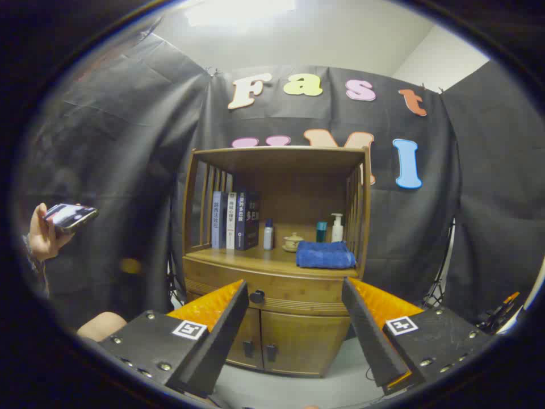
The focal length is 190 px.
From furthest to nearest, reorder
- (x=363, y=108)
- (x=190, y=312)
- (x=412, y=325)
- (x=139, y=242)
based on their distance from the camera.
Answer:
(x=363, y=108)
(x=139, y=242)
(x=190, y=312)
(x=412, y=325)

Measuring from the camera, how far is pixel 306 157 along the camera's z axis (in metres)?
0.56

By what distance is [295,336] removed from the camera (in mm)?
427

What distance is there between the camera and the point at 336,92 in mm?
837

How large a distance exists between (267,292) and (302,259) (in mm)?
147

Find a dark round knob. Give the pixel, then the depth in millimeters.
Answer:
(257, 296), 426 millimeters

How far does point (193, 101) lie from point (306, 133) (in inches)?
30.23

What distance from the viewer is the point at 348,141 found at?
0.81 metres

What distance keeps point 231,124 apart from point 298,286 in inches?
38.93

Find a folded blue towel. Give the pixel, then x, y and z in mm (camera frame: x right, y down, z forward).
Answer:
[325,255], at (147, 166, 495)

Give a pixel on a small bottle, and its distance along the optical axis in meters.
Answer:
[268, 234], 0.741 meters

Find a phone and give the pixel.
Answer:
(70, 216)

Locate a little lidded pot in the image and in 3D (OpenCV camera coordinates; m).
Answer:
(292, 242), at (0.073, 0.166, 0.698)

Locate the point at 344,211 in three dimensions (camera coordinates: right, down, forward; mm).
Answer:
(315, 31, 770)

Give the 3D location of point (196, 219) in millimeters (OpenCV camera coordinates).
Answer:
(-407, 87, 933)

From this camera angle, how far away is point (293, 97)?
89.3 centimetres

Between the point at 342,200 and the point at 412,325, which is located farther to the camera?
the point at 342,200

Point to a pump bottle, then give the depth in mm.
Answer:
[336,228], 690 mm

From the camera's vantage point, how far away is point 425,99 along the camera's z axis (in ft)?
2.27

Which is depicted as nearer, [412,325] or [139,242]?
[412,325]

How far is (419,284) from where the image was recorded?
69.3 centimetres

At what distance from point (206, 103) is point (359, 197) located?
43.98 inches

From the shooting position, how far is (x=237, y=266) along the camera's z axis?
501mm
